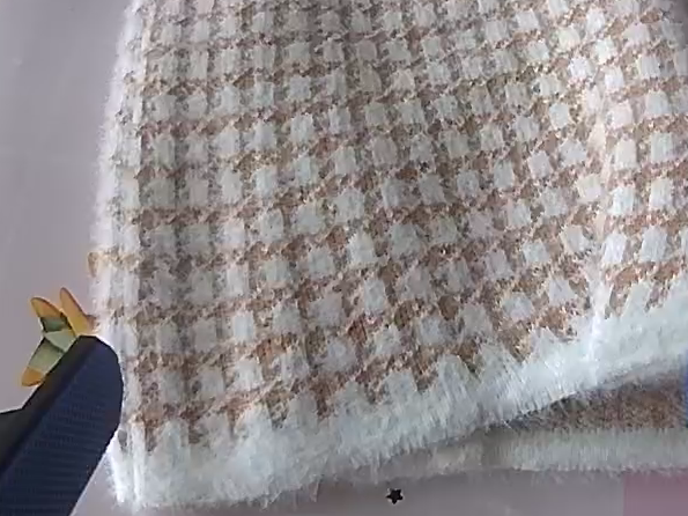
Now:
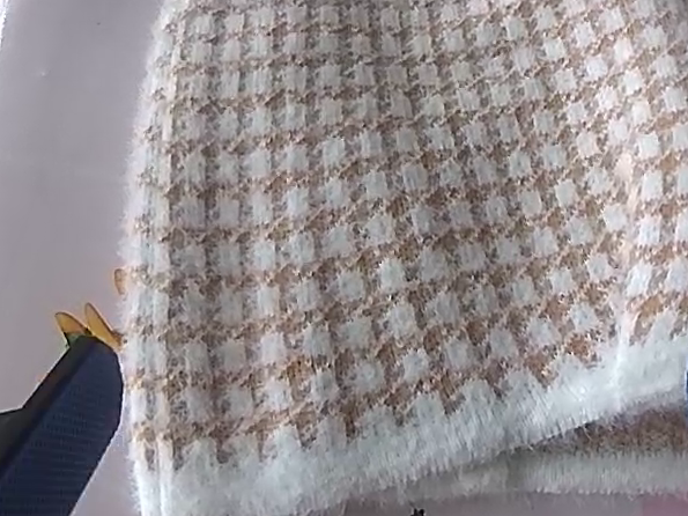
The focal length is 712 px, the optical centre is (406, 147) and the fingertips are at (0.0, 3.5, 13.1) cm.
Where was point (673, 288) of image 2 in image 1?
[648, 258]
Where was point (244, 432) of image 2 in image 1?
[215, 412]
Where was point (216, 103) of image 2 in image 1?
[185, 84]
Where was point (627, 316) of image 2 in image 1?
[602, 288]
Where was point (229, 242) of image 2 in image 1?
[198, 221]
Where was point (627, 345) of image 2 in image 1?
[602, 317]
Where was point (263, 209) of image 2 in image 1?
[232, 188]
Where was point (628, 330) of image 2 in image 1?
[603, 302]
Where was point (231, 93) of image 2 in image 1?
[200, 73]
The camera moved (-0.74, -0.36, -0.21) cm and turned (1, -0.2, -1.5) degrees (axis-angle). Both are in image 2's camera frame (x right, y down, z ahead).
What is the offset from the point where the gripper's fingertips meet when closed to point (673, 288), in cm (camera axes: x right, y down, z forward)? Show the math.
In image 1: (648, 258)
Lens distortion: too large to triangulate
Depth by eye ≈ 15.6 cm
Right of the camera ≈ 6.3 cm
Down from the camera ≈ 3.3 cm
Offset = (right, down, depth) − fingertips = (6.3, 3.3, 15.6) − (0.0, 3.5, 13.1) = (6.3, -0.2, 2.5) cm
Between the fingers? no
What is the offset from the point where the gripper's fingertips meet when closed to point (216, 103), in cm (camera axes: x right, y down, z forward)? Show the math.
In image 1: (185, 84)
Lens distortion: too large to triangulate
Depth by eye ≈ 19.7 cm
Right of the camera = (x − centre x) × depth / focal length = (216 − 406) × 19.7 / 712 = -5.3 cm
Down from the camera = (y − centre y) × depth / focal length = (103 − 147) × 19.7 / 712 = -1.2 cm
Offset = (right, down, depth) − fingertips = (-5.3, -1.2, 19.7) − (0.0, 3.5, 13.1) = (-5.3, -4.7, 6.6) cm
Between the fingers? no
